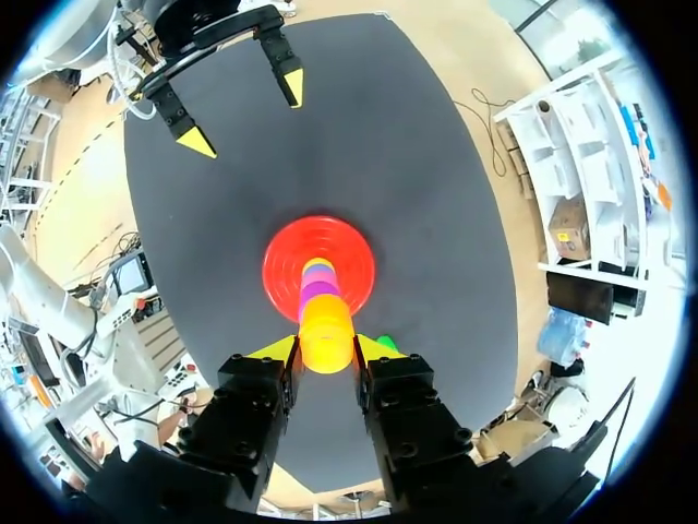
distance from camera to the spot at pixel (x=293, y=146)? I need it in inches. Digits only.
13.1
Of the spot at pixel (x=483, y=162) and the spot at pixel (x=352, y=248), which has the smaller depth?
spot at pixel (x=352, y=248)
Please compute the straight-line distance between the spot at pixel (x=293, y=146) and the spot at pixel (x=436, y=308). I need it in inches. Digits only.
14.3
In terms of depth, which comes first from the camera: the spot at pixel (x=154, y=316) or the spot at pixel (x=278, y=361)?
spot at pixel (x=278, y=361)
Estimate how far from the lens the spot at pixel (x=319, y=60) is. I need it in inches. Digits only.
12.3
